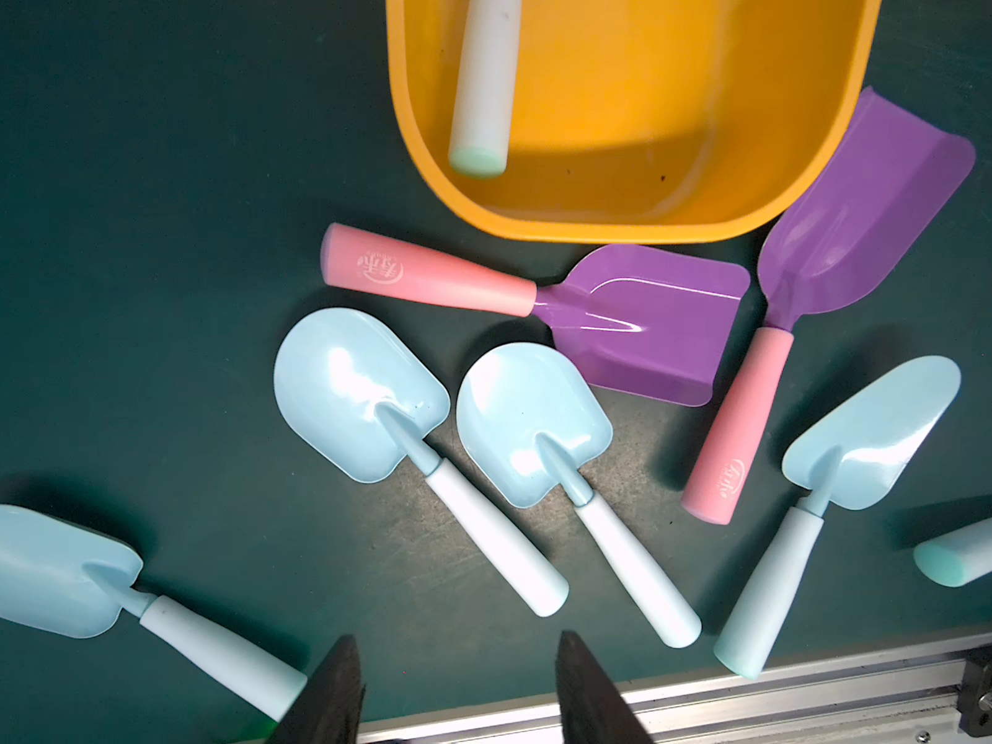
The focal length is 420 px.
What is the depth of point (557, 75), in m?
0.195
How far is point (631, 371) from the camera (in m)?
0.224
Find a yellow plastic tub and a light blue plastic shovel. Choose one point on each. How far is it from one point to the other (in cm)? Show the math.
Yellow plastic tub: at (686, 104), depth ≈ 20.0 cm
Light blue plastic shovel: at (847, 458), depth ≈ 24.9 cm
Offset in the image plane ≈ 20.8 cm
Depth offset = 24.9 − 20.0 = 4.9 cm
Total distance = √(offset in the image plane² + depth offset²) = √(20.8² + 4.9²) = 21.4 cm
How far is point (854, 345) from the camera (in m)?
0.239
